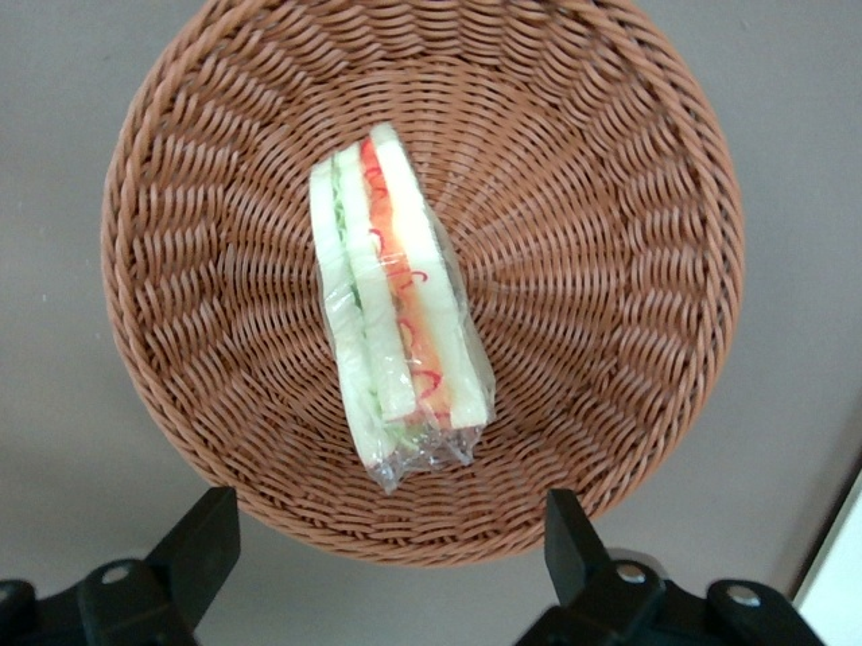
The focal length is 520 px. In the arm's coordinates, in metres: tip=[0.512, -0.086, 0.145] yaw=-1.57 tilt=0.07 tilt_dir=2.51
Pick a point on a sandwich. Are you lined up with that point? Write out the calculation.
Sandwich: pixel (399, 303)
Going straight down, the gripper lands at: (399, 482)
Offset right in the picture ≈ -0.002 m
Offset up in the picture ≈ 0.054 m
Picture right, in the arm's axes = (cos(yaw), sin(yaw)) = (cos(-1.57), sin(-1.57)) = (0.001, -1.000)
Picture up, in the arm's axes = (-sin(yaw), cos(yaw)) = (1.000, 0.001)
Move = offset right × picture right + offset up × picture up = -0.002 × (0.001, -1.000) + 0.054 × (1.000, 0.001) = (0.054, 0.002) m
New position = tip + move = (0.512, -0.086) + (0.054, 0.002) = (0.566, -0.084) m
Distance to move = √(0.054² + 0.002²) = 0.054 m
Lined up (within 0.02 m)? 0.054 ≥ 0.02, so no
